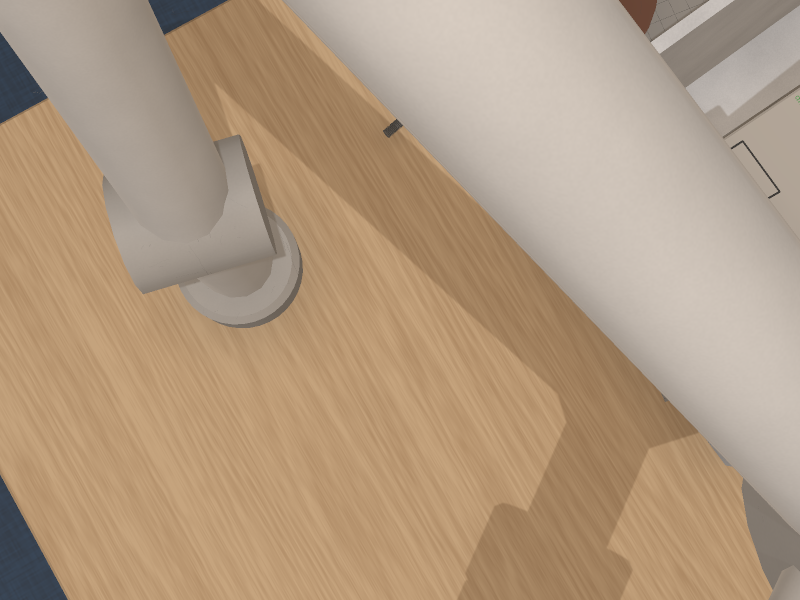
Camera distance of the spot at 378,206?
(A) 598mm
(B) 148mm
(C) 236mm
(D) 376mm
A
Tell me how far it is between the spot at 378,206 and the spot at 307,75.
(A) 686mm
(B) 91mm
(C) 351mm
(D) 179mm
B
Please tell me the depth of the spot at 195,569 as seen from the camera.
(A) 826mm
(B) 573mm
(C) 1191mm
B
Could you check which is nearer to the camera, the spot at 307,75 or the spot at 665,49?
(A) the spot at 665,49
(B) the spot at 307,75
A
